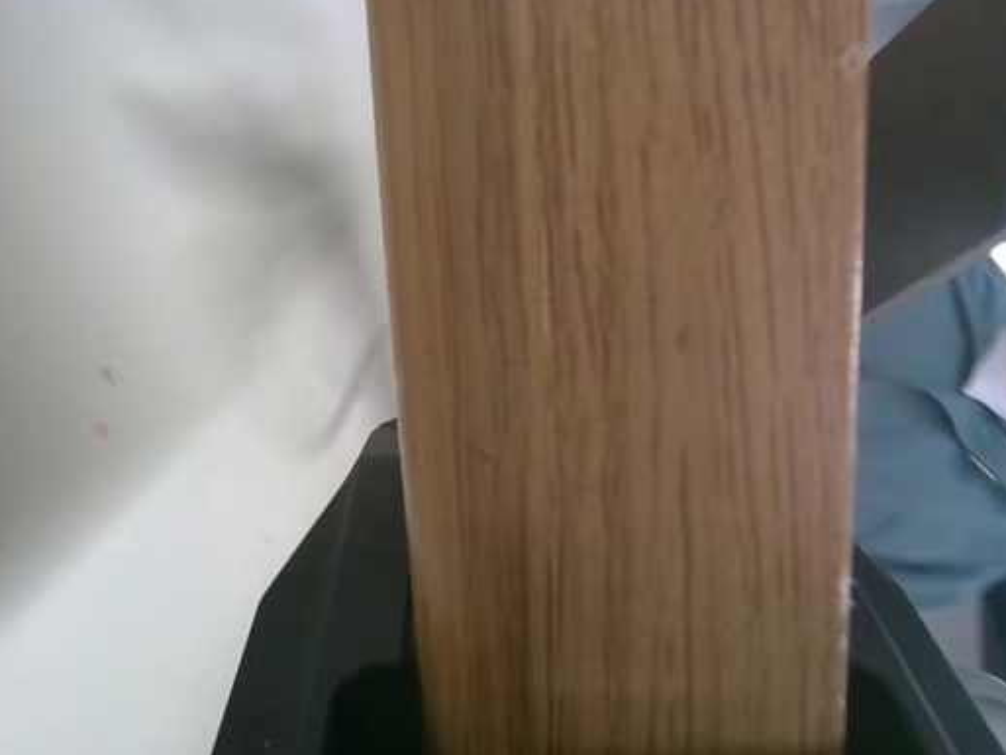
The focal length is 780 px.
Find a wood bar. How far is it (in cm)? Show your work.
Location: (622, 108)
Edges: (397, 354), (854, 354)
Span in pixels = 854 - 397 = 457 px
True span ≈ 3.1 cm
Depth = focal length * true span / span in pixels = 780 * 3.1 / 457 = 5.3 cm
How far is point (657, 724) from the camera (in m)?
0.055
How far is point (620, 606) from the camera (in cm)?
5.4
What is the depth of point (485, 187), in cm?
5.1
